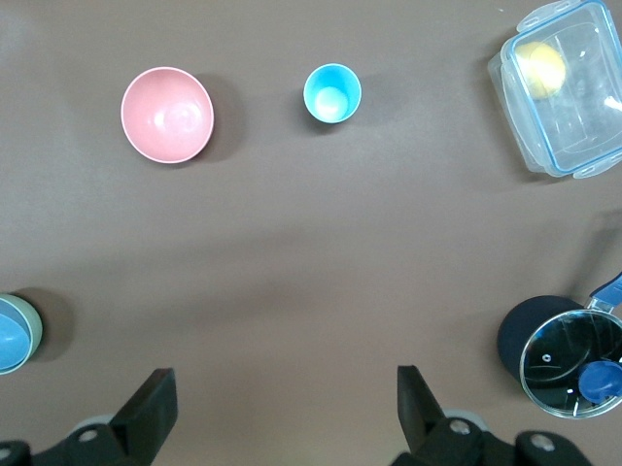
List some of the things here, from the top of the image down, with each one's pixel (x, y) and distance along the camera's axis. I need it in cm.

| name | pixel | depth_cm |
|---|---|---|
| yellow ball | [542, 68] | 53.1 |
| clear plastic container | [558, 82] | 53.9 |
| blue cup | [332, 91] | 57.1 |
| pink bowl | [167, 115] | 58.2 |
| light green cup | [21, 329] | 59.6 |

